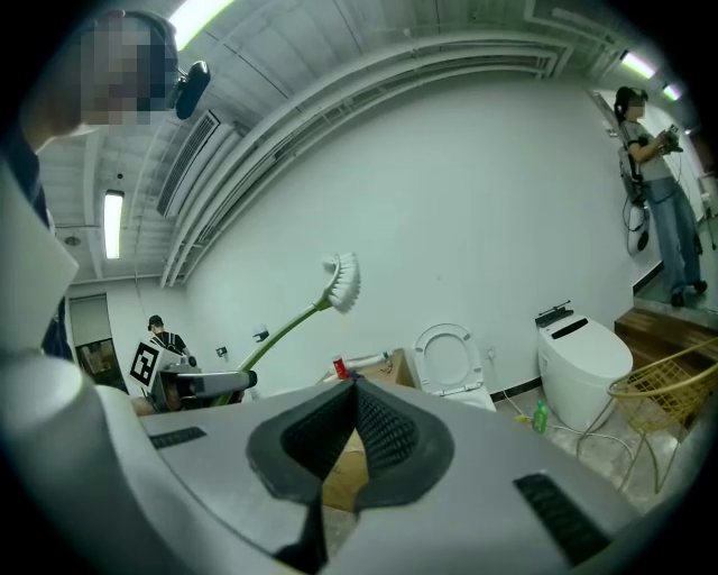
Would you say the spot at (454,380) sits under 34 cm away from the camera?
Nope
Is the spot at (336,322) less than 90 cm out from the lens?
Nope
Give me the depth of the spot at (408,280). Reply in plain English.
The spot at (408,280) has a depth from the camera of 107.8 cm.
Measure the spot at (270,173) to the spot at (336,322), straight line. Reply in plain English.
The distance from the spot at (270,173) to the spot at (336,322) is 147.4 cm.
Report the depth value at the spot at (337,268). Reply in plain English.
The image puts the spot at (337,268) at a depth of 25.4 cm.
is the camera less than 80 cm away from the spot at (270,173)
Nope
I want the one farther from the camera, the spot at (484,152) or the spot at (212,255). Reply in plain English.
Between the spot at (212,255) and the spot at (484,152), the one that lies farther from the camera is the spot at (212,255).
